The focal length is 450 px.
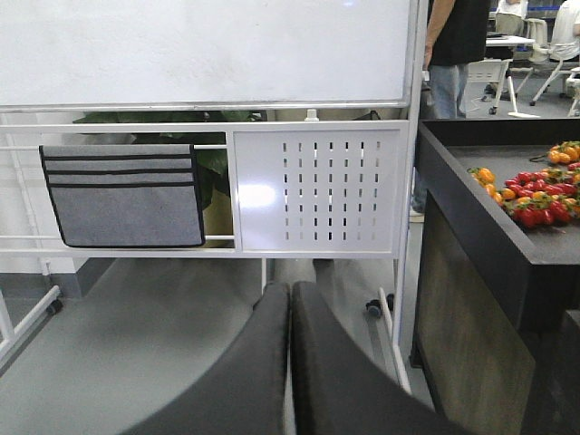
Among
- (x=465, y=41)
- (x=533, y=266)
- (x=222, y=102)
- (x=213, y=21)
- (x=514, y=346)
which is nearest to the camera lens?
(x=533, y=266)

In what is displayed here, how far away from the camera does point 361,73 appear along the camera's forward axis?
1.055 meters

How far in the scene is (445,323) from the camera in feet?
3.443

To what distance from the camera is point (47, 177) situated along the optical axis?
3.916 ft

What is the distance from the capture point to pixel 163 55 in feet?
3.484

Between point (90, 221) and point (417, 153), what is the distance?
888mm

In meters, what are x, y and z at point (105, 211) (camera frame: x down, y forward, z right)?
(0.020, 1.222, -0.492)

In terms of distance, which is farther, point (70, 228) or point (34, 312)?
point (34, 312)

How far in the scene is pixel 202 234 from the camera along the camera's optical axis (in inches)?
48.92

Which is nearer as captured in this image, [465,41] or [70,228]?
[70,228]

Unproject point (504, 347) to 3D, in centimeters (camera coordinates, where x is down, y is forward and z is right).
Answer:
(23.5, 74.0, 35.6)

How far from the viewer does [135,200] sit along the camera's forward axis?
1.201 metres

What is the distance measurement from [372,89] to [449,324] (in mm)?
573

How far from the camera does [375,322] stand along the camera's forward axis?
1.587 metres

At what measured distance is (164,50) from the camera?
41.58 inches

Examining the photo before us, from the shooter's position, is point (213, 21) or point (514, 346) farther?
point (213, 21)

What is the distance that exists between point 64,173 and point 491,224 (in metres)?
1.034

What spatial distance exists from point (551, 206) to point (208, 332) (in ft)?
3.837

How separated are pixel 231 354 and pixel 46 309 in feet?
6.091

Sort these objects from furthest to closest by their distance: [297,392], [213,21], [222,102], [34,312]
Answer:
[34,312] > [222,102] > [213,21] > [297,392]

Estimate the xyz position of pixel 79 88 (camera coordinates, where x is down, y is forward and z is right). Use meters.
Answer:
(-0.284, 1.104, -0.507)

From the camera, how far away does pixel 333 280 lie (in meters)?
1.838

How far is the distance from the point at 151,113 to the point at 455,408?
1022mm
